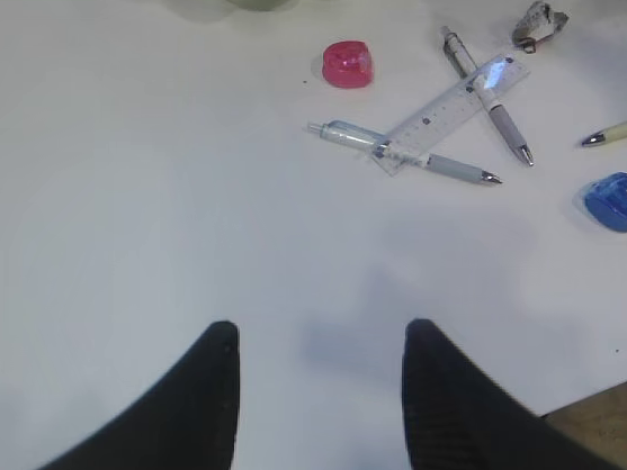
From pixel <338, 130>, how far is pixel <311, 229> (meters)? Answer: 0.085m
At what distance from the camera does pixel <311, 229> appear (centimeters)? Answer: 38.7cm
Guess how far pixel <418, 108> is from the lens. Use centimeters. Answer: 44.2cm
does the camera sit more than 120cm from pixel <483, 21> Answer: no
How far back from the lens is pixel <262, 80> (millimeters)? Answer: 447mm
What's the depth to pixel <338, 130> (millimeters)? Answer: 419mm
